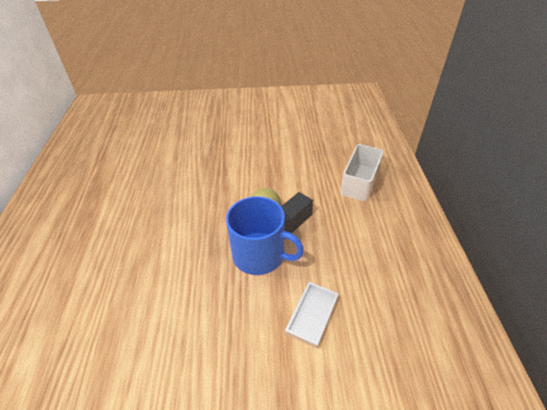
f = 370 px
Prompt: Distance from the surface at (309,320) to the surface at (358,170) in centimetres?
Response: 35.4

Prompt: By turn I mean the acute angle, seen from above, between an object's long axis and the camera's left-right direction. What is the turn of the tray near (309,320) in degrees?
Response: 64

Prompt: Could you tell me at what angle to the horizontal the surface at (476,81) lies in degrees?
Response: 90

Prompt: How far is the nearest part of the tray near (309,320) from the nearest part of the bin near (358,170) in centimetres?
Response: 21.6

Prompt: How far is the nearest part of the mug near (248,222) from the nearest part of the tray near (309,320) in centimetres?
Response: 3.7

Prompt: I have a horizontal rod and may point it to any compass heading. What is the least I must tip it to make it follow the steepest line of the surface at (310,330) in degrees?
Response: 0

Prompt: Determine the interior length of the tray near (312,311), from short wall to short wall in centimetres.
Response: 8.0

